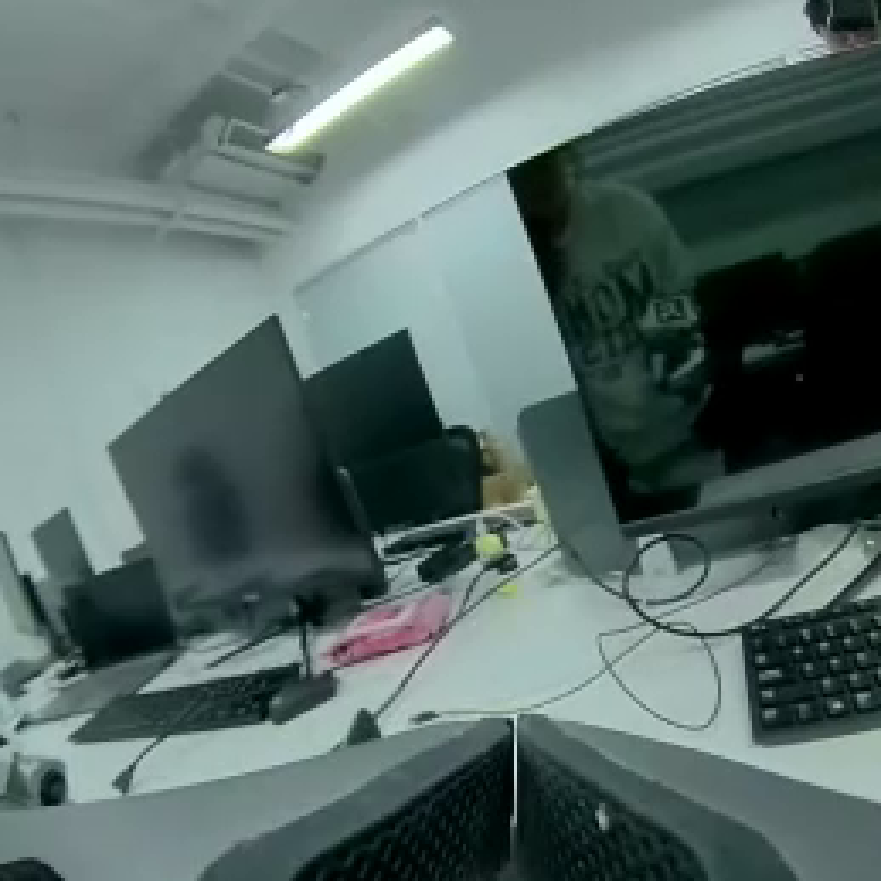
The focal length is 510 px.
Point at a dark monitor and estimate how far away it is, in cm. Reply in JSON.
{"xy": [372, 406], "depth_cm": 100.5}
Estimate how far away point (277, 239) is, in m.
3.462
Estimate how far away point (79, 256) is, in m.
2.394
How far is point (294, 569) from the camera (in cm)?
71.1
